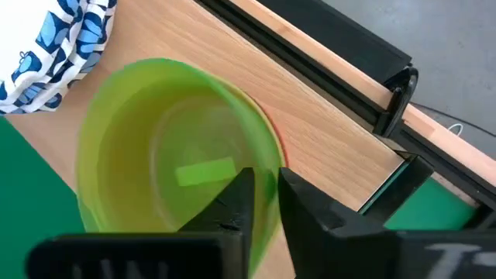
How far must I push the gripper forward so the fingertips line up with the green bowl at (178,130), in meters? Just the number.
0.041
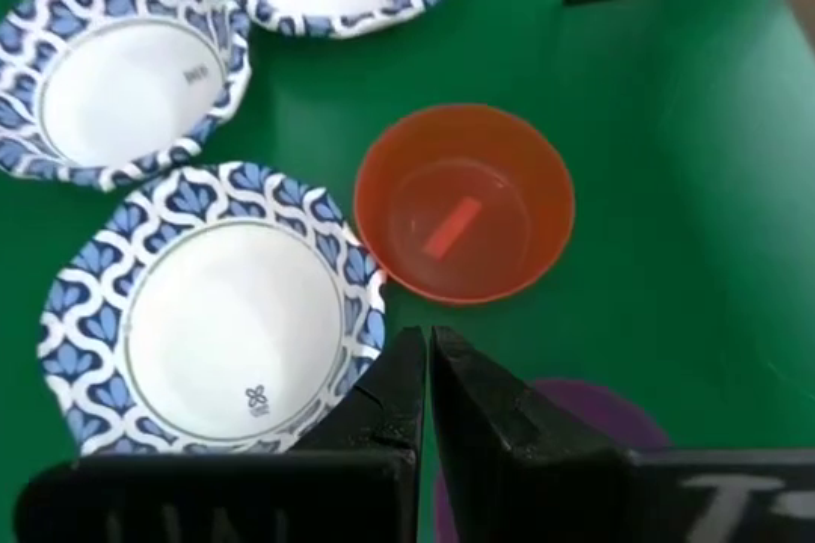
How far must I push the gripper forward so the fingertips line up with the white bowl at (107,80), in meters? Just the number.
0.306
